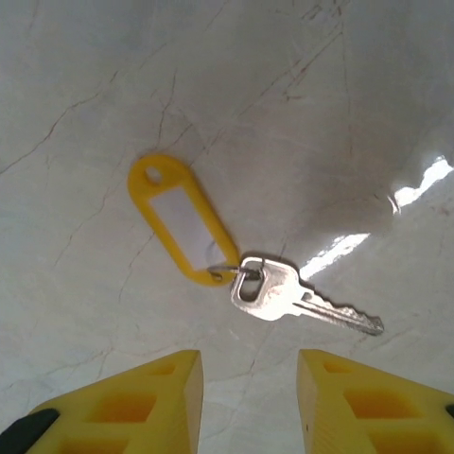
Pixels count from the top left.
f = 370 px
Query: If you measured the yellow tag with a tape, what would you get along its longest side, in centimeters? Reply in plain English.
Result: It's about 4.9 cm long.
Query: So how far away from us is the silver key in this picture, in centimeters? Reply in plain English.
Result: It's roughly 12.6 cm from the lens.
